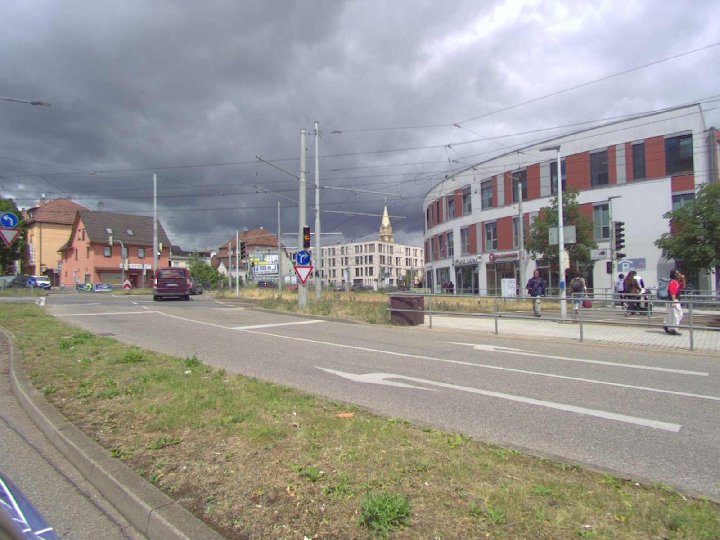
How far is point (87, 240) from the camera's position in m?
60.2

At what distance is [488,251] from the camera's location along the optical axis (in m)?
42.7

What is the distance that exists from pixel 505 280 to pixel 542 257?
1299cm

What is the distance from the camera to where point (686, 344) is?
8.93m

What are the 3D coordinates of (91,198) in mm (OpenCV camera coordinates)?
(-13611, -3517, 22877)

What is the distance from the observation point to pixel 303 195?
17781 millimetres

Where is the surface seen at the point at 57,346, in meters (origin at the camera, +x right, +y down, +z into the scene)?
(-5.25, 1.29, 7.85)

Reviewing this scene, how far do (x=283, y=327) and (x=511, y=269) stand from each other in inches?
1255

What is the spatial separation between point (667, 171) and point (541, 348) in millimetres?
29567

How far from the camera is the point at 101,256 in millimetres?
59348

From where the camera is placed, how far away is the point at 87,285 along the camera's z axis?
56.9 meters

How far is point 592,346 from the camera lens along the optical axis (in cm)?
899

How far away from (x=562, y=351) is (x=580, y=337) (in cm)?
190

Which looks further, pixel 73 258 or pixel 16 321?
pixel 73 258

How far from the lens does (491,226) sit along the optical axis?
42.3 meters

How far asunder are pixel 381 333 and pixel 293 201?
15.0m

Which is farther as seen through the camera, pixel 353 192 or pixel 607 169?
pixel 607 169

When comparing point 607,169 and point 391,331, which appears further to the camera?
point 607,169

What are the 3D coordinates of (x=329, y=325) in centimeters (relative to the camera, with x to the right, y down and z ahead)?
(-90, 160, 1328)

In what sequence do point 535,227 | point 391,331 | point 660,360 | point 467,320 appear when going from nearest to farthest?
1. point 660,360
2. point 391,331
3. point 467,320
4. point 535,227

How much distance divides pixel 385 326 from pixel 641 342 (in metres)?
6.23

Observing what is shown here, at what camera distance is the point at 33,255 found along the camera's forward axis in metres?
75.7

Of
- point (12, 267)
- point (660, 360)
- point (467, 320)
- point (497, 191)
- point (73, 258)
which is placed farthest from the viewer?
point (12, 267)
